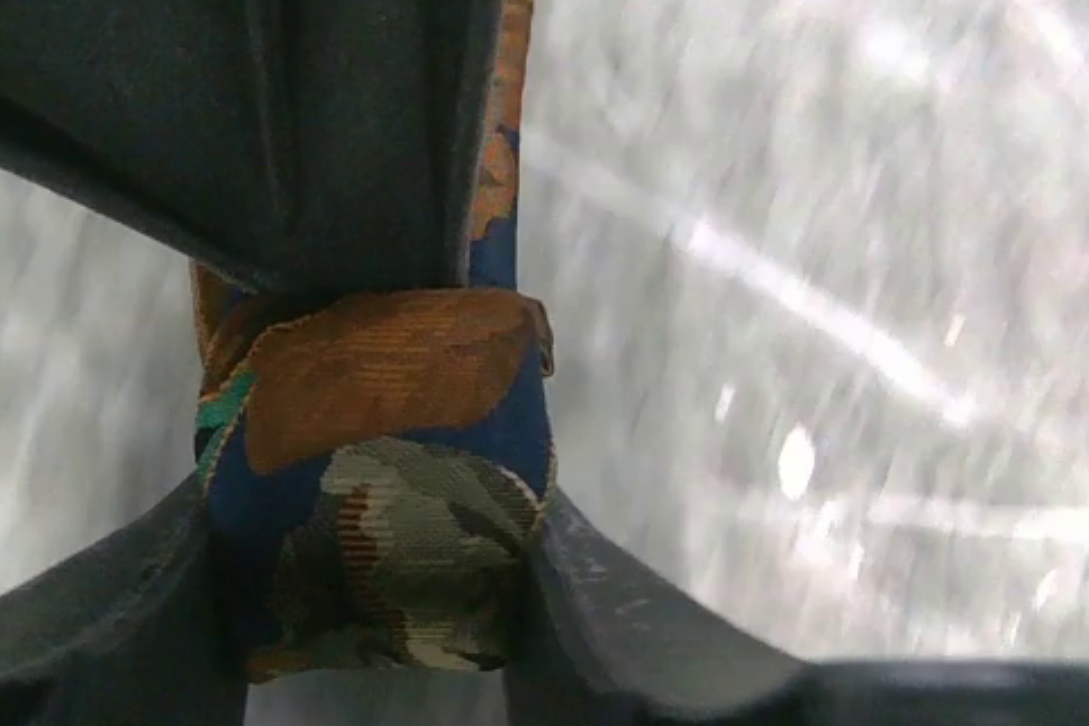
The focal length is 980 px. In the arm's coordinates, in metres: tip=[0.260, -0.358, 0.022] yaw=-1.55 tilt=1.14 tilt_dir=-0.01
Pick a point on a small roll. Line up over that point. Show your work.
Small roll: at (389, 370)
Spot straight below the gripper: (388, 468)
Gap right in the picture ≈ -0.001 m
Gap up in the picture ≈ 0.006 m
Picture right, in the arm's axes = (cos(yaw), sin(yaw)) = (cos(-1.55), sin(-1.55)) = (0.021, -1.000)
Picture up, in the arm's axes = (-sin(yaw), cos(yaw)) = (1.000, 0.021)
Move = gap right × picture right + gap up × picture up = -0.001 × (0.021, -1.000) + 0.006 × (1.000, 0.021) = (0.006, 0.001) m
Target = tip + move = (0.260, -0.358) + (0.006, 0.001) = (0.266, -0.357) m
Distance to move = √(0.006² + 0.001²) = 0.006 m
Already lined up (within 0.02 m)? 0.006 < 0.02, so yes
